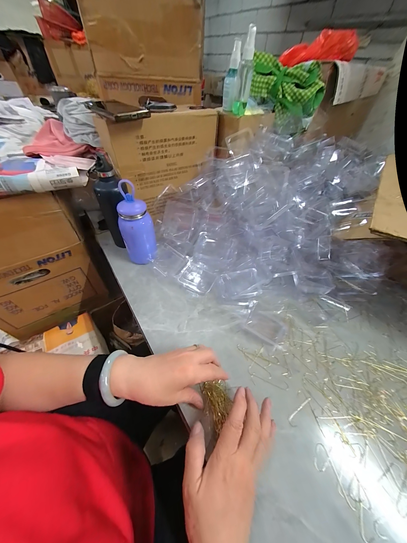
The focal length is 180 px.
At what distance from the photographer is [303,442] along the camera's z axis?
264 millimetres

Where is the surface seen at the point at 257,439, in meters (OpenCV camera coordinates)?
(0.066, 0.206, 0.224)

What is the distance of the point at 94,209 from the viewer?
63.8 centimetres

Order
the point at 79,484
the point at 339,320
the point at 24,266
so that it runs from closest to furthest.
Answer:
the point at 79,484, the point at 339,320, the point at 24,266

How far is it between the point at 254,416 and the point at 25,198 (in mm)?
607

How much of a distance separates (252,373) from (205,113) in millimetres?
599

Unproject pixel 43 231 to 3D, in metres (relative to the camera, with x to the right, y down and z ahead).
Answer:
(-0.408, -0.101, 0.466)

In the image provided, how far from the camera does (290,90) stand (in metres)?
0.477

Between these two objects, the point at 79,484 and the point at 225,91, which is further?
the point at 225,91

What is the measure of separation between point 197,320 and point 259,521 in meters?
0.265

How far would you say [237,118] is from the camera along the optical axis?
460 mm

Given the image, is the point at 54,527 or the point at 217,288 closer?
the point at 54,527

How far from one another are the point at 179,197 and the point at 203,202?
7.0 centimetres

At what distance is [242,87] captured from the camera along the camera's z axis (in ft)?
1.480

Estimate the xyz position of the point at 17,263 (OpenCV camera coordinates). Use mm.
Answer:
(-484, -21, 475)

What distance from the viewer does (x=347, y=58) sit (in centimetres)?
52.0

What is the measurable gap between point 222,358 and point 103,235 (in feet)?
1.571

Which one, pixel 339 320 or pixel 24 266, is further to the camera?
pixel 24 266

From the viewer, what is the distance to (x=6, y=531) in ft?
0.447

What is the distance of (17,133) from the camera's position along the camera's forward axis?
0.717m

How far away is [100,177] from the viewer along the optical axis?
1.292 feet

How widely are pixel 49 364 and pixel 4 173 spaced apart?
1.303ft

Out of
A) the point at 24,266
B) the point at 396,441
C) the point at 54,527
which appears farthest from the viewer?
the point at 24,266
